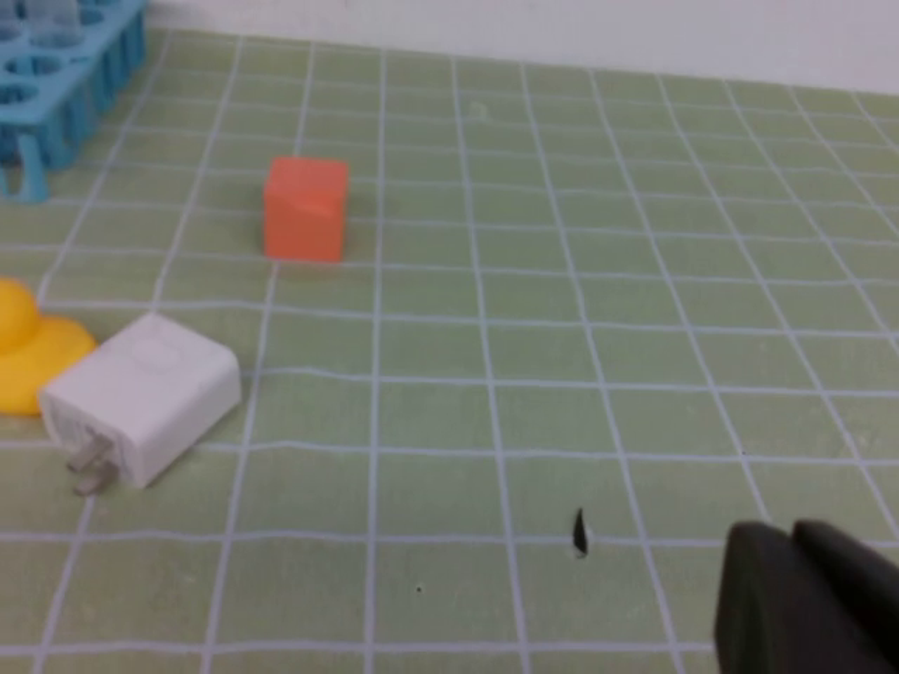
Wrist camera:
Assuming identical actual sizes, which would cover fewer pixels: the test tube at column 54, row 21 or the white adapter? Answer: the test tube
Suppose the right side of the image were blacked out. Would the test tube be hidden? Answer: no
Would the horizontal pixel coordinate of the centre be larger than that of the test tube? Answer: yes
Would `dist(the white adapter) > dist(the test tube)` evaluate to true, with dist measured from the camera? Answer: no
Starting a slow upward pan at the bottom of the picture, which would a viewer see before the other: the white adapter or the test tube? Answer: the white adapter
